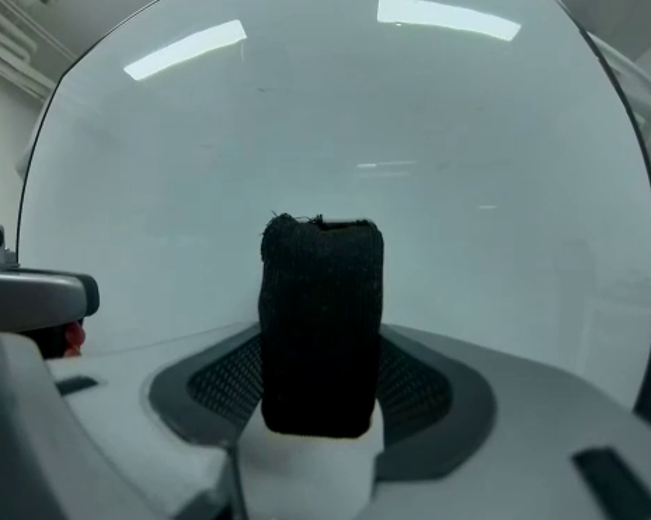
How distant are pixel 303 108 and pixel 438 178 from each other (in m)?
0.117

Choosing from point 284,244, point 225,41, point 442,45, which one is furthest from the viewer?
point 225,41

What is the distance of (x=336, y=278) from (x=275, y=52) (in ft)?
0.698

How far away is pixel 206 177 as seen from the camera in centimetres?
14.9

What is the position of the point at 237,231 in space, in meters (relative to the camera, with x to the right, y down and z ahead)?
(-0.064, -0.019, 0.147)

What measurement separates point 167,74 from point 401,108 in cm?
26.4

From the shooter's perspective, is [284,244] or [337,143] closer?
[284,244]

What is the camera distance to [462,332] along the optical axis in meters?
0.135

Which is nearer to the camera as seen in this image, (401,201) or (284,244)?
(284,244)

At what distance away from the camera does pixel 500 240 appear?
0.423ft

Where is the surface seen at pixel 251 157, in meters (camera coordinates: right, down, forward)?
(-0.057, -0.077, 0.144)

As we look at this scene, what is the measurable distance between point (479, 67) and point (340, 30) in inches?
5.53

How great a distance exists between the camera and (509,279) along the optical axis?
0.130 metres

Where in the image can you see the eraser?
(321, 321)

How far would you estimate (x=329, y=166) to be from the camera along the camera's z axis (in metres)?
0.139

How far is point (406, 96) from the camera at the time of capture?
0.426 feet

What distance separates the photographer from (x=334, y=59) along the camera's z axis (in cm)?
13.4

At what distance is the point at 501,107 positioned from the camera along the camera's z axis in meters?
0.120
